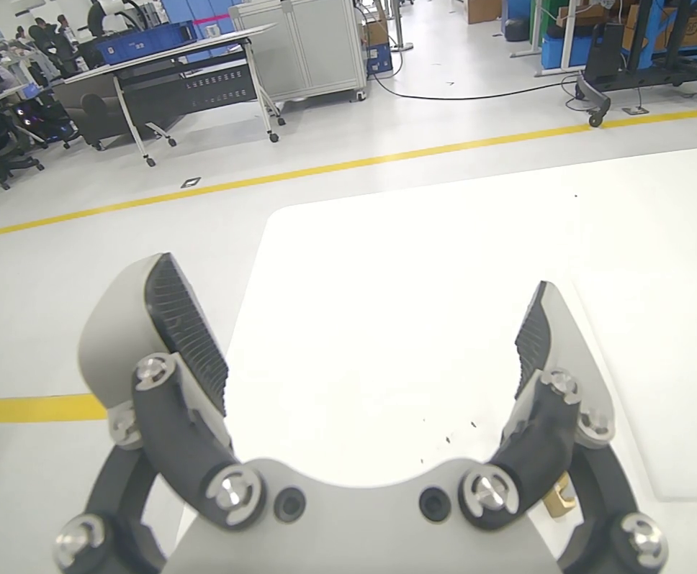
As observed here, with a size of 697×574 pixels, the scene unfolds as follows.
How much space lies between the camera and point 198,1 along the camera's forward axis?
5780 mm

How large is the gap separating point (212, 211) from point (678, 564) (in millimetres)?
2235

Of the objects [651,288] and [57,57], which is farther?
[57,57]

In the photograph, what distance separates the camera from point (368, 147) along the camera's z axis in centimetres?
224.6

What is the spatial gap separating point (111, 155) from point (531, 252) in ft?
12.748

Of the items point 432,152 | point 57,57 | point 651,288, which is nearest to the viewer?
point 651,288

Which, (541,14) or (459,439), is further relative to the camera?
(541,14)

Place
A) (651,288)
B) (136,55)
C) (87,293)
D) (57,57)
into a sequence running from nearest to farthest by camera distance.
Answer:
(651,288) → (87,293) → (136,55) → (57,57)

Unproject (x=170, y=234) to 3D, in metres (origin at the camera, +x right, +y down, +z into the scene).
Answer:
(-1.023, -0.300, 2.004)

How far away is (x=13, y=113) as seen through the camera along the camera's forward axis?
3.640 metres

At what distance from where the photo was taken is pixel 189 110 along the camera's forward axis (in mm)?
2664

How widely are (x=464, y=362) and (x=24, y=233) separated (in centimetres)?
323.1

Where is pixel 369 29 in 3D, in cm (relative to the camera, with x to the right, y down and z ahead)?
(18.9, -247.2, 310.4)

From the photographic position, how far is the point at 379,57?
128.36 inches

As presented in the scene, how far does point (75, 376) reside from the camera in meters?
1.400

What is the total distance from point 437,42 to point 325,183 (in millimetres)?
2947

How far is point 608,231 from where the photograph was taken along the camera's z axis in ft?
1.189

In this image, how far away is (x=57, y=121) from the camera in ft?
12.740

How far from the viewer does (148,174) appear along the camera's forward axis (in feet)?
8.803

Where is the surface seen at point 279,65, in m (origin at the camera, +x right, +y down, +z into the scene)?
(-0.581, -1.839, 2.754)

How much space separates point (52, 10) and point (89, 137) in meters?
1.263

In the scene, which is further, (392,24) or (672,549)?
(392,24)

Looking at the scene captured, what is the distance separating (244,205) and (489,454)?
204.1 cm
